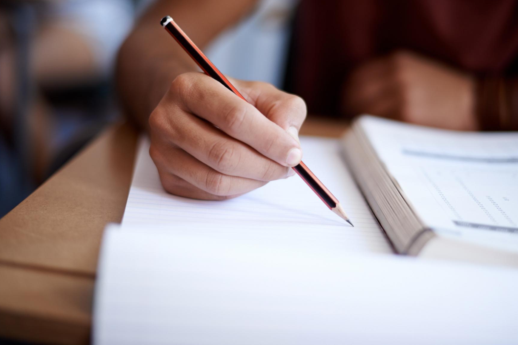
[request] Give me the range from the camera to the point at [176, 259]. Answer in millimetres. Format: JSON
[reply] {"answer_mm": 279}
[request] How far is the pencil at [229, 86] to the lined paper at [265, 206] (millimetres)? Format: JSON
[reply] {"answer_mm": 77}
[request] is the pencil at [229, 86] nearer to camera compared to the notebook at [293, 272]
Format: JSON
[reply] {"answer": false}
[request] Roughly how far is the point at [176, 259] from the notebook at [293, 272] in the actual scene (millimetres)? Format: JSON
[reply] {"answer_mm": 56}
